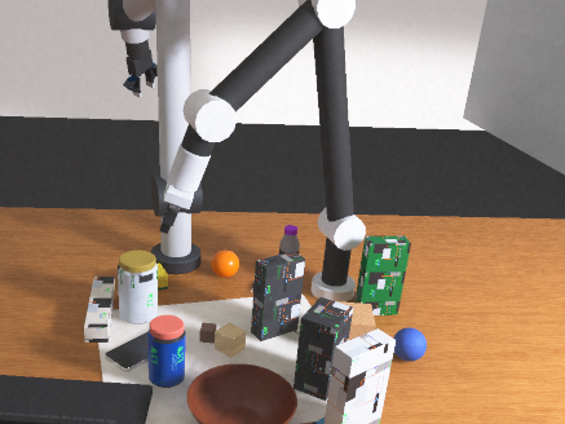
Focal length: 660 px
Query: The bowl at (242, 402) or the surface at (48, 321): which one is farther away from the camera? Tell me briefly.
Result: I'd go with the surface at (48, 321).
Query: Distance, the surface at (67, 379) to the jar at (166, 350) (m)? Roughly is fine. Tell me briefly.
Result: Straight line: 0.2 metres.
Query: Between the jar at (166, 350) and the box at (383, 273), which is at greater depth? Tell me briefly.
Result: The box sits farther back.
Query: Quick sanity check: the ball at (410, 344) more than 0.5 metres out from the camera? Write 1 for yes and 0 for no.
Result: 1
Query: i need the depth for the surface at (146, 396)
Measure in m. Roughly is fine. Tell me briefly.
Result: About 1.1 metres.
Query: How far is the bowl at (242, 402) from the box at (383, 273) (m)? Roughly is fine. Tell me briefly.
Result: 0.5 metres or so.
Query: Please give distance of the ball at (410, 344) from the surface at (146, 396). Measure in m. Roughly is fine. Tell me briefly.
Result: They're about 0.5 metres apart.
